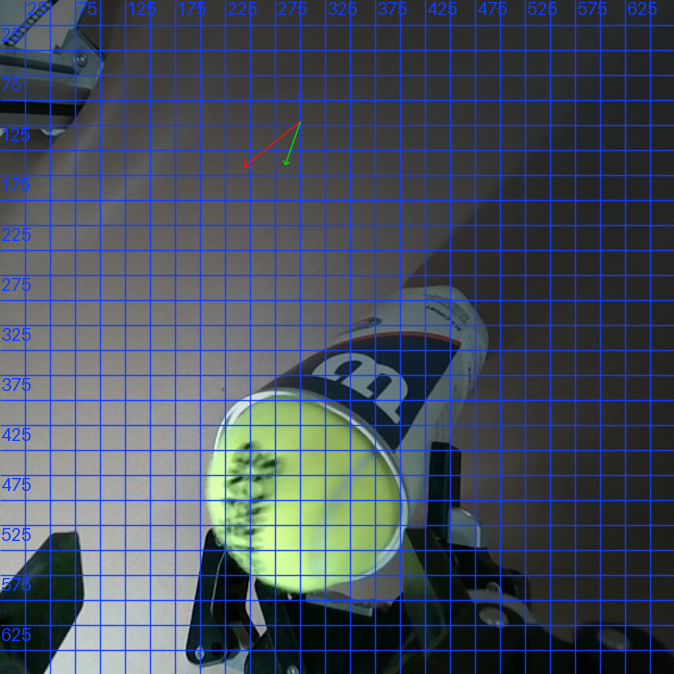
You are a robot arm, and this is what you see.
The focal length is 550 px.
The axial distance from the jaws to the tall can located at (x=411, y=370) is 6.3 cm.
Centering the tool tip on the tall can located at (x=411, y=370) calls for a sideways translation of 6.5 cm right.
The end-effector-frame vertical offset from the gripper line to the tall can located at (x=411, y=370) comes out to 4.1 cm up.
